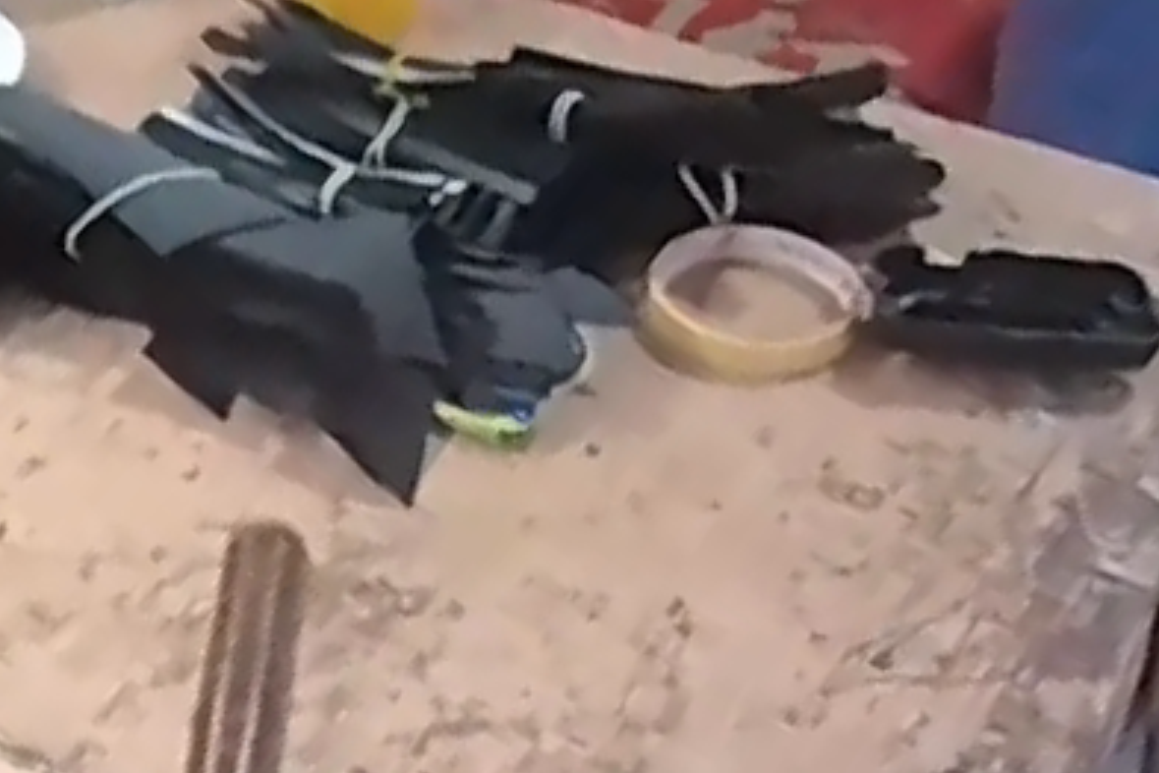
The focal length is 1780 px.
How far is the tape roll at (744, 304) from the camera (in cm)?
72.2
